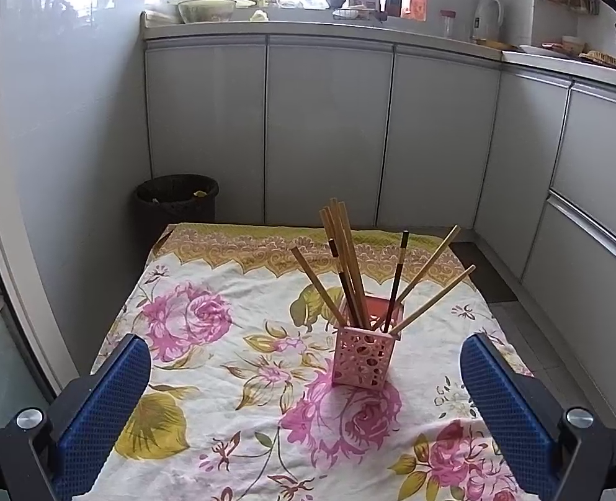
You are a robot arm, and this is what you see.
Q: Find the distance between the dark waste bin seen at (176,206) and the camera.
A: ~99 cm
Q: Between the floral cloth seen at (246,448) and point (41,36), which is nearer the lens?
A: the floral cloth seen at (246,448)
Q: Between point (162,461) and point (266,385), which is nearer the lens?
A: point (162,461)
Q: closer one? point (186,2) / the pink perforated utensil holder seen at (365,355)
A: the pink perforated utensil holder seen at (365,355)
